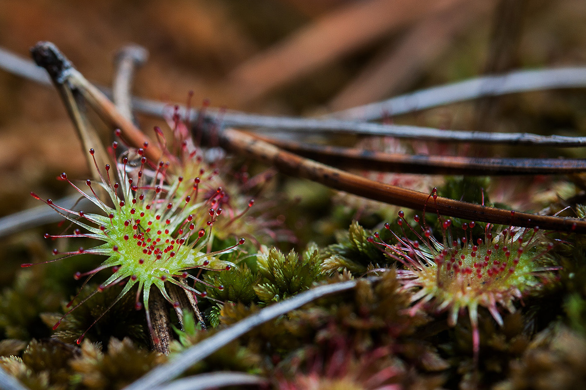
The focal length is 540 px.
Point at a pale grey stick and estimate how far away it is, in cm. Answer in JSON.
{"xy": [127, 76], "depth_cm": 4.8}
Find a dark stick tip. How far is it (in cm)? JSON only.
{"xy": [50, 59], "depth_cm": 3.9}
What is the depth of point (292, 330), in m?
0.031
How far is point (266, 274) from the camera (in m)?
0.036
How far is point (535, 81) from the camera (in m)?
0.057
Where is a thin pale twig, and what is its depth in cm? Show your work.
Pixel: (71, 101)
Endpoints: (42, 42), (99, 176)
Size in the image = √((99 − 42)² + (176 − 42)²) = 146 px
True size ≈ 1.1 cm
Depth = focal length × true size / size in the image = 540 × 1.1 / 146 = 4.1 cm
